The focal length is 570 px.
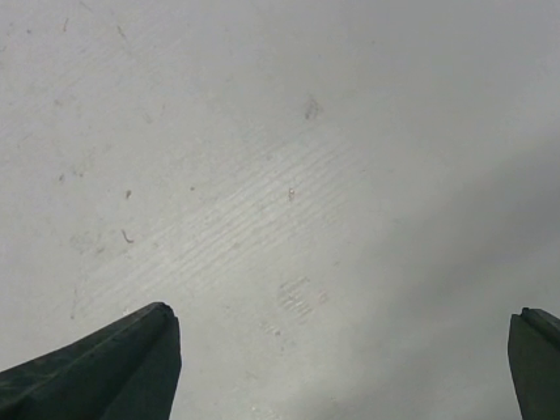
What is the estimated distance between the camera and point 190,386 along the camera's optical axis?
0.380 metres

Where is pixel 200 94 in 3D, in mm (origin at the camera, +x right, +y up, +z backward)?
(-48, 72, -373)

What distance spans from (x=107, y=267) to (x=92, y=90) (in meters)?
0.114

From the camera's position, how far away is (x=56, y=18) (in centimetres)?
39.0

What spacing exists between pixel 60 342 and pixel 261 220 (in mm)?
160

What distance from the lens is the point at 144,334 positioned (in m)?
0.128

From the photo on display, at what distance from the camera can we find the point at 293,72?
1.185 feet

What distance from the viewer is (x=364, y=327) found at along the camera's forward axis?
35.6 centimetres

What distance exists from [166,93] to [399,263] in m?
0.183

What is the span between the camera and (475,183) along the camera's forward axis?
341 mm

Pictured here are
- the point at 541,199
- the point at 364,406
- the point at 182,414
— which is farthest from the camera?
the point at 182,414

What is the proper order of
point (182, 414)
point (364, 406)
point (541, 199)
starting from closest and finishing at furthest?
point (541, 199), point (364, 406), point (182, 414)

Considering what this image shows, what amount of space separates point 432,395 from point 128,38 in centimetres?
29.9

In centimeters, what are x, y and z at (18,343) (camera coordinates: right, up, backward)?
(-17.4, -9.0, -40.2)

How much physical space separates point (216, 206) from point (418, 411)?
185 mm

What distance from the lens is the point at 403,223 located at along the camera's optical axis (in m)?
0.350

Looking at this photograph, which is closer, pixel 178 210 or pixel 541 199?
pixel 541 199

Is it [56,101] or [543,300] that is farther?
[56,101]

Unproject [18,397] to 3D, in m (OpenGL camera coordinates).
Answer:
(-0.038, -0.027, -0.087)

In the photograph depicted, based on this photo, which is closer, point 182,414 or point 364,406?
point 364,406

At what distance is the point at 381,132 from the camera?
1.153 feet

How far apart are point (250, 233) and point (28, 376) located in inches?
10.74

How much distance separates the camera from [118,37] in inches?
15.05
